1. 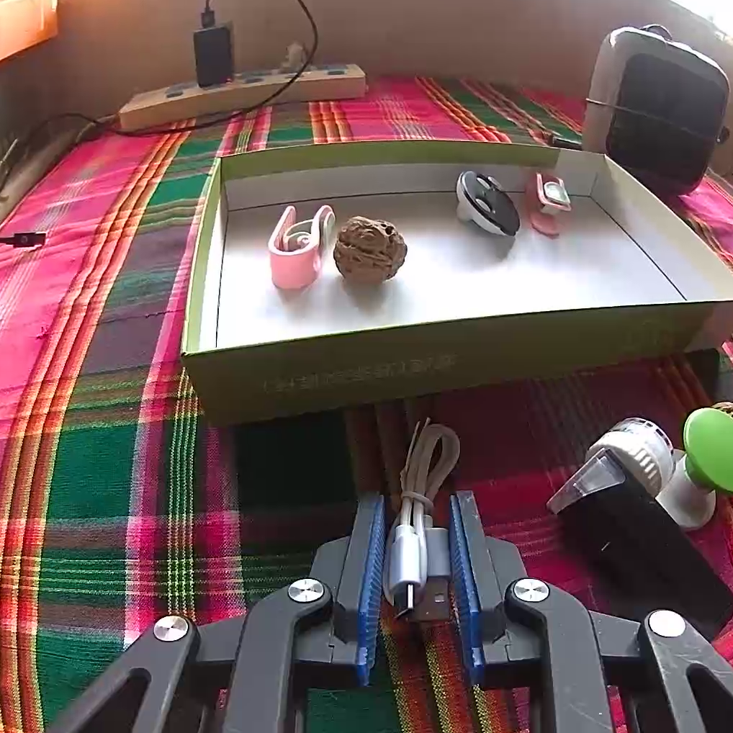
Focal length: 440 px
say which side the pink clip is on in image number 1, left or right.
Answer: right
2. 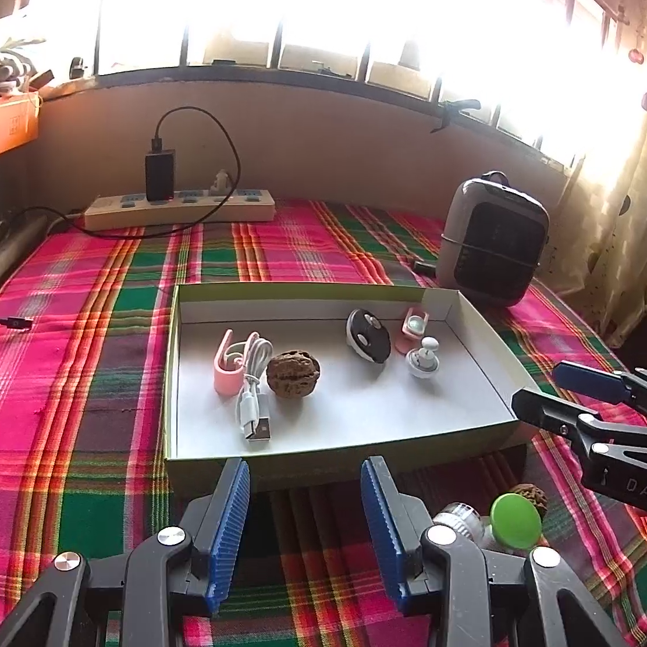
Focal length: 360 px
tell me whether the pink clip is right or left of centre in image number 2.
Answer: left
